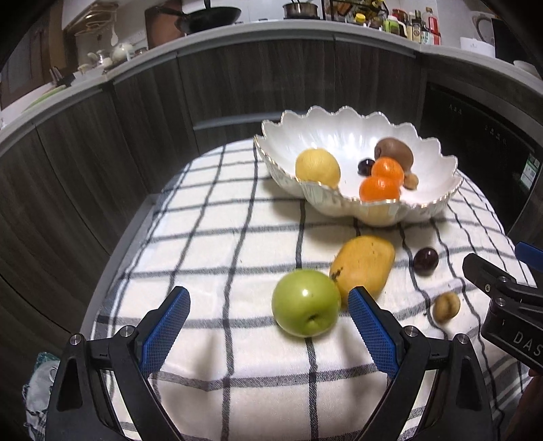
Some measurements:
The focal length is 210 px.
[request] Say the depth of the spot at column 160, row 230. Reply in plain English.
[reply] I'd say 23.7 centimeters.
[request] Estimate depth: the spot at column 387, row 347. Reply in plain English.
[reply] The camera is 6.2 centimeters from the spot at column 387, row 347.
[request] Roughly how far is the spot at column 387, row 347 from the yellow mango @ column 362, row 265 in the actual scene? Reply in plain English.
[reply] Somewhere around 8.7 centimeters.
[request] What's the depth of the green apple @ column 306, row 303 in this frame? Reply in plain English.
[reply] Its depth is about 12.1 centimeters.
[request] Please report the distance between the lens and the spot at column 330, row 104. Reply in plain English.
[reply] 68.9 centimeters.
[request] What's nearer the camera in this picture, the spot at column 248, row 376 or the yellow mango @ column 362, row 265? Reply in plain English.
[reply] The spot at column 248, row 376, it seems.
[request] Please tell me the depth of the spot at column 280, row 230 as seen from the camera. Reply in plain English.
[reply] It's 22.4 centimeters away.
